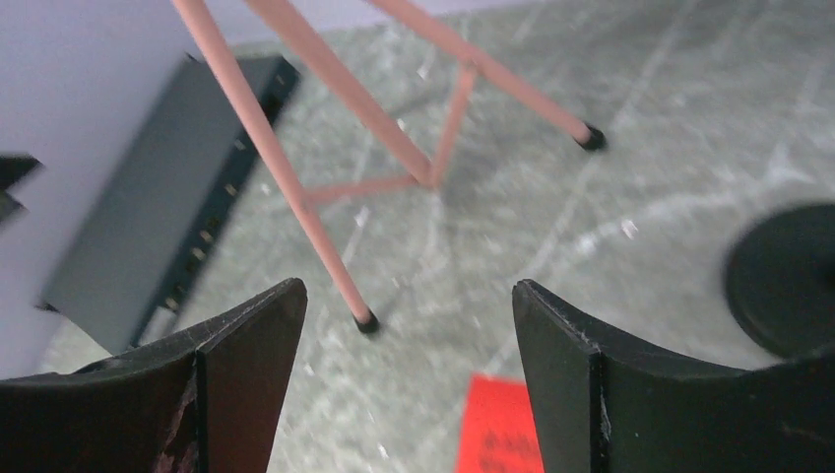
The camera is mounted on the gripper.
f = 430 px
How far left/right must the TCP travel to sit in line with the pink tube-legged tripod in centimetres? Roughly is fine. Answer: The lateral move that lines the hand up with the pink tube-legged tripod is 14cm right.
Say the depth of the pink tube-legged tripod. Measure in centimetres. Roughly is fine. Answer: The range from the camera to the pink tube-legged tripod is 35cm.
